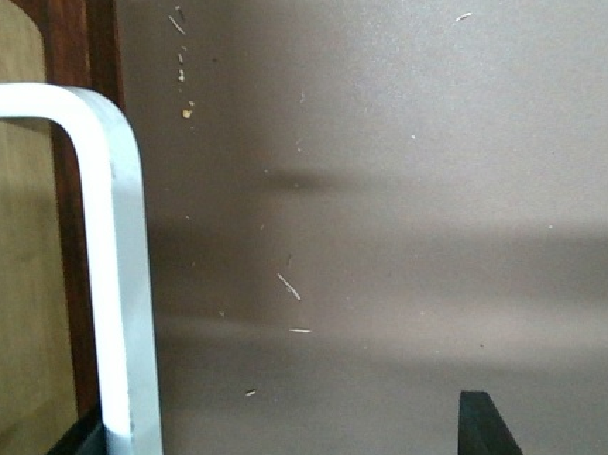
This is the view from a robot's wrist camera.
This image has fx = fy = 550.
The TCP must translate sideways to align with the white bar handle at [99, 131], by 1.6 in to the left.
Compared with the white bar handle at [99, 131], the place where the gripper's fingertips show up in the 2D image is lower.
